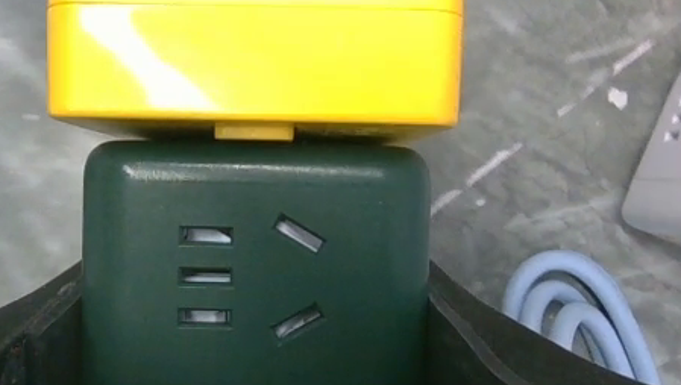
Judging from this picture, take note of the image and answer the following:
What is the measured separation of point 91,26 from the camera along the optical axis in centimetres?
8.8

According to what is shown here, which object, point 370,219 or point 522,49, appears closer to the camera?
point 370,219

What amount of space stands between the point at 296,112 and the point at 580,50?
17.9cm

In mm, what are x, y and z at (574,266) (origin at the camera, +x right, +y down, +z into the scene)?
(81, 25, 236)

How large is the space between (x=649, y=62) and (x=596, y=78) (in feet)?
0.062

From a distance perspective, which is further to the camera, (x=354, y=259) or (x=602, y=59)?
(x=602, y=59)

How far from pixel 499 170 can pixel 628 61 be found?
0.059 metres

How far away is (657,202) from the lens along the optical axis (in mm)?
216

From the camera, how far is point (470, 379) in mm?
89

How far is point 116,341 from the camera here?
9.9cm

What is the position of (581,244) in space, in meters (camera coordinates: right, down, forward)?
(0.088, 0.019, 0.250)

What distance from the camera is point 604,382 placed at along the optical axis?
76 millimetres

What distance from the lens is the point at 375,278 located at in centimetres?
10.2

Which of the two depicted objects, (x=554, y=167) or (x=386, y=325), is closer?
(x=386, y=325)

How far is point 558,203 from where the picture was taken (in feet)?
0.815

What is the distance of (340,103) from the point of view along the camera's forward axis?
92 millimetres

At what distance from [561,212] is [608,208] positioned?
0.056 feet

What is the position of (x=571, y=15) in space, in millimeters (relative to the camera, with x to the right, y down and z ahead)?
(82, -63, 239)

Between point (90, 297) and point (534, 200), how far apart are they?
0.184 m

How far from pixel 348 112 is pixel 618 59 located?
0.181m

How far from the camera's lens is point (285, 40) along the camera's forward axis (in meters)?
0.091
